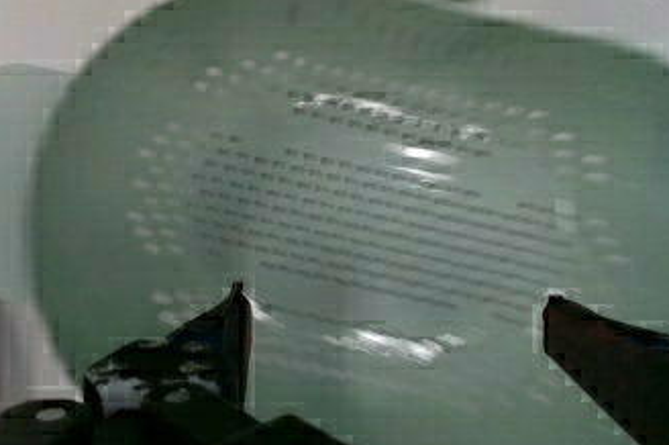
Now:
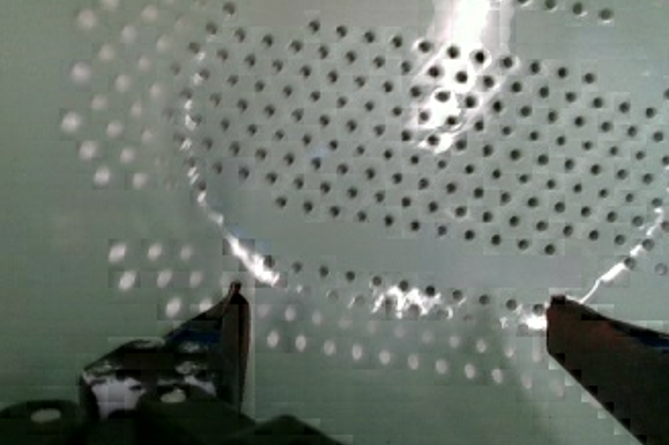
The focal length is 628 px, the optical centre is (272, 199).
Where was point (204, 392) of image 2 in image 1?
on the gripper
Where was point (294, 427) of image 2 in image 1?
on the gripper
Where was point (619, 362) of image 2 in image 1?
on the gripper
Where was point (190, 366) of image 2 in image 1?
on the gripper
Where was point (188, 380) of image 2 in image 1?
on the gripper
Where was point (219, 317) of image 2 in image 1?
on the gripper
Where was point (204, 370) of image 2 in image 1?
on the gripper
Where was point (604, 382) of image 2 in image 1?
on the gripper
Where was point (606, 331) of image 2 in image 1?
on the gripper
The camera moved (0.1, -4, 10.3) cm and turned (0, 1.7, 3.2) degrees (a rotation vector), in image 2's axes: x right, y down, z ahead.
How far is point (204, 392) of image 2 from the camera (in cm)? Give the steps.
Same point in image 1: it moves with the camera, so can't triangulate
Depth by eye: about 10.5 cm
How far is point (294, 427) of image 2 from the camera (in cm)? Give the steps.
Same point in image 1: it moves with the camera, so can't triangulate
Depth by eye: about 8.7 cm
